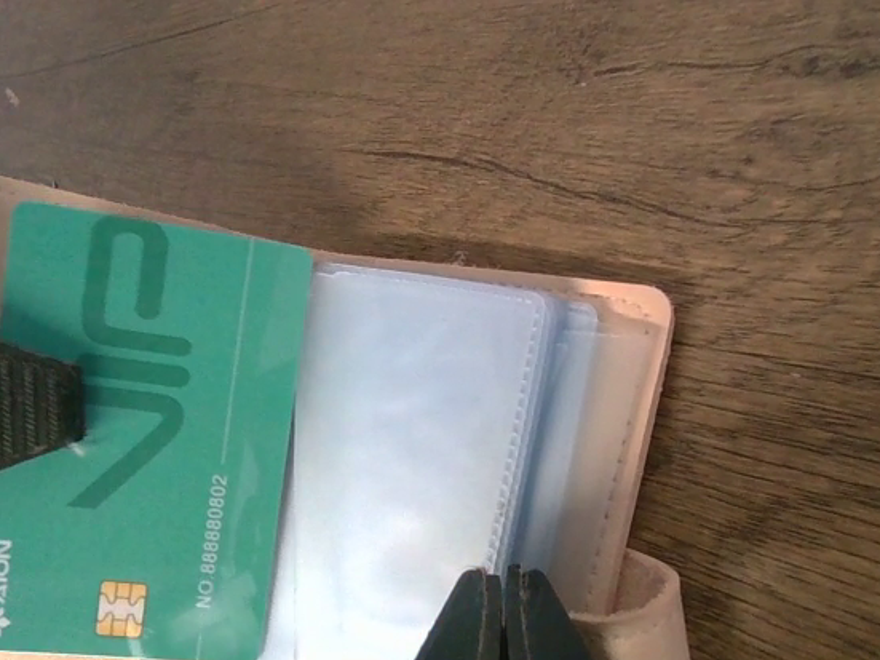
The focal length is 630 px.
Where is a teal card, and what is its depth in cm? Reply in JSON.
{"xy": [131, 539], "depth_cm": 11.7}
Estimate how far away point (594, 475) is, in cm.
9.5
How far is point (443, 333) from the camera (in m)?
0.105
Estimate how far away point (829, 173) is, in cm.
8.9
